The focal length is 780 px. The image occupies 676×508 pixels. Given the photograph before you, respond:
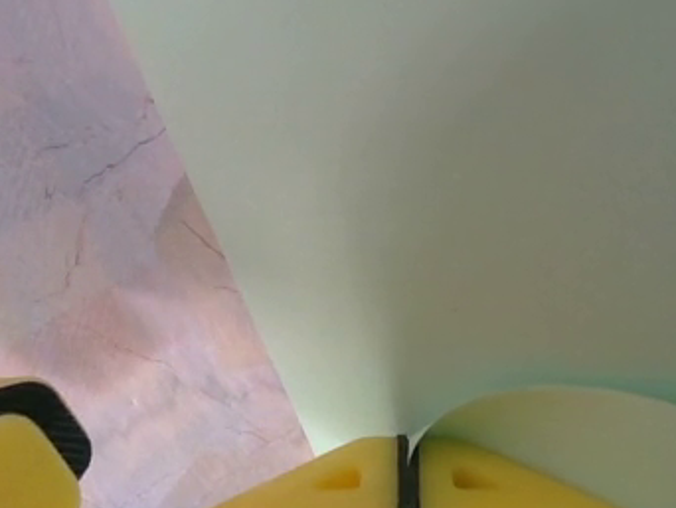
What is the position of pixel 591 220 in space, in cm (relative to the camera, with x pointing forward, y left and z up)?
(6.3, -2.1, 0.3)

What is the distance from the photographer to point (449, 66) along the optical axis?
6.5 centimetres

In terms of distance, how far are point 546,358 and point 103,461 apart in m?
0.125

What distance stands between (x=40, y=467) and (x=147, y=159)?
0.131 ft

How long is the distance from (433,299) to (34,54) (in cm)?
6.8

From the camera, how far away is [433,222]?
0.075 metres

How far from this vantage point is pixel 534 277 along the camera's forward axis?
7.1 cm

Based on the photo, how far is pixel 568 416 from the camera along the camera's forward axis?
0.250 ft

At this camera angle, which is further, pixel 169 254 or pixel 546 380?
pixel 169 254

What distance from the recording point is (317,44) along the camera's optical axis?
2.90 inches

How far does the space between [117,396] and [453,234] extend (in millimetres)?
97

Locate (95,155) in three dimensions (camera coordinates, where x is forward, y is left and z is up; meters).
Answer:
(0.113, 0.034, 0.014)

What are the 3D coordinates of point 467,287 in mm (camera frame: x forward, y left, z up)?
(77, -13, -3)

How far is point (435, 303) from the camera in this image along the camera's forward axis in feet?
0.266

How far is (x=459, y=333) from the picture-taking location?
81mm

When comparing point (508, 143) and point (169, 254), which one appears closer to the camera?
point (508, 143)

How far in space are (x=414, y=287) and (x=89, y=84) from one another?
0.054 metres

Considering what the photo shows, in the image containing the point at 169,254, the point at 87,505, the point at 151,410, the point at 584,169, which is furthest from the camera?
the point at 87,505

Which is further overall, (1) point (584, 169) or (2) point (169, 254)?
(2) point (169, 254)

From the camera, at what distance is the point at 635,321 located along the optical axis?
66 millimetres

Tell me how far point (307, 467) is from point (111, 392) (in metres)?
0.079

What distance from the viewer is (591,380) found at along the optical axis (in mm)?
73

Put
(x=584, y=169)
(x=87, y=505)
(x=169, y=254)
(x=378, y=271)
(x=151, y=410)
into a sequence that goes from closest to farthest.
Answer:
(x=584, y=169) < (x=378, y=271) < (x=169, y=254) < (x=151, y=410) < (x=87, y=505)
